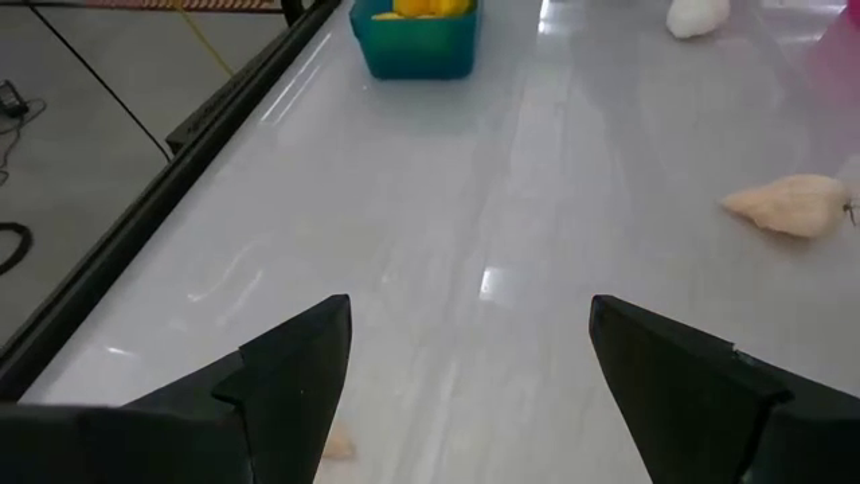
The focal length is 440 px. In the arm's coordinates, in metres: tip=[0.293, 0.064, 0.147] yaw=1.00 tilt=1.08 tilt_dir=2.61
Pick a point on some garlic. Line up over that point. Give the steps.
Garlic: pixel (796, 207)
Going straight down, the gripper lands at: (480, 483)
Offset right in the picture ≈ 0.212 m
Offset up in the picture ≈ 0.141 m
Picture right, in the arm's axes = (cos(yaw), sin(yaw)) = (cos(1.00), sin(1.00)) = (0.540, 0.841)
Picture up, in the arm's axes = (-sin(yaw), cos(yaw)) = (-0.841, 0.540)
Move = offset right * picture right + offset up * picture up = 0.212 * (0.540, 0.841) + 0.141 * (-0.841, 0.540) = (-0.004, 0.254) m
Goal = tip + move = (0.293, 0.064) + (-0.004, 0.254) = (0.289, 0.318) m
Distance to move = sqrt((-0.004)^2 + 0.254^2) = 0.254 m
Lined up before the move (within 0.02 m)? 0.254 >= 0.02, so no
